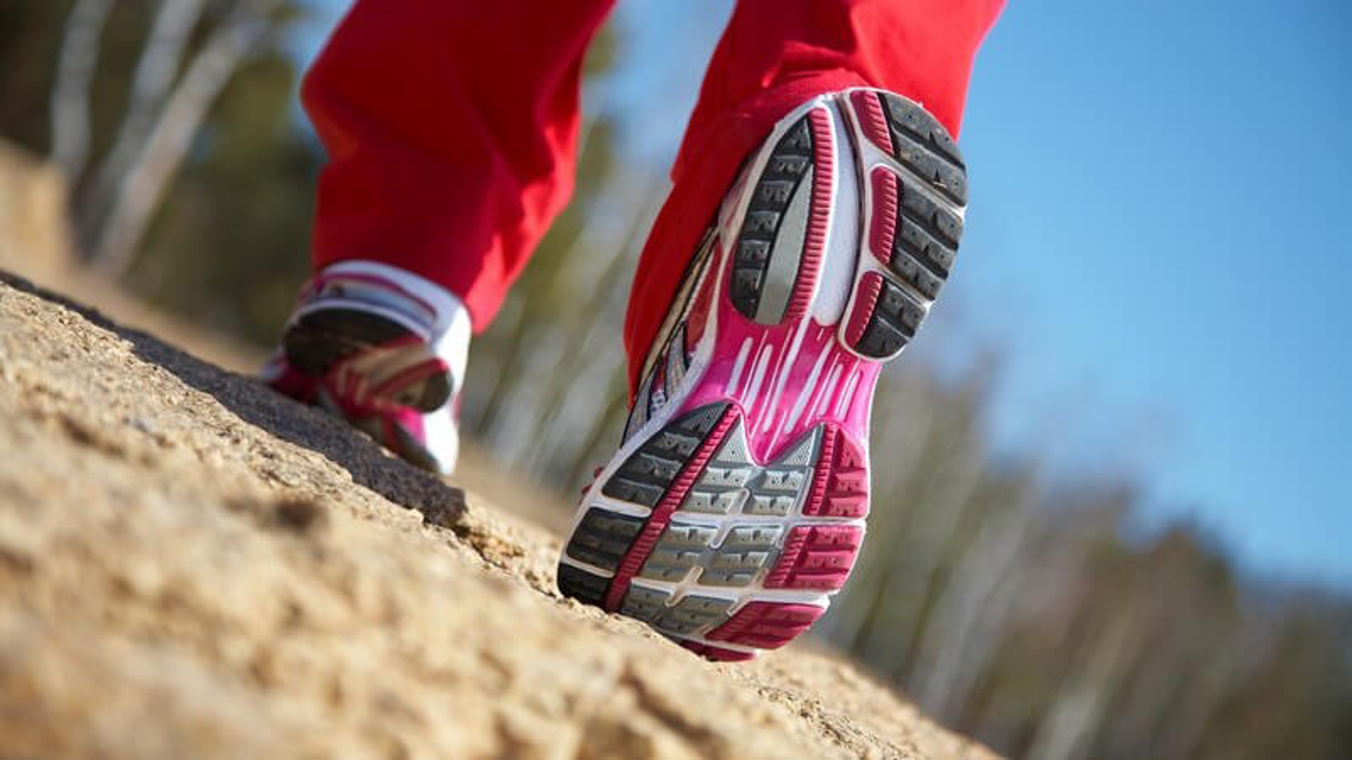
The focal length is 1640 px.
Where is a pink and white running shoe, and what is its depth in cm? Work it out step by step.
Location: (771, 384)
Edges: (665, 632), (893, 95)
Size in the image = √((893 - 665)² + (632 - 95)²) = 583 px
True size ≈ 23.5 cm
Distance = focal length · true size / size in the image = 1640 · 23.5 / 583 = 66.1 cm
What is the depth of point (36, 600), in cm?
42.3
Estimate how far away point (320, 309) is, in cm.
87.1
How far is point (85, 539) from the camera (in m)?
0.43
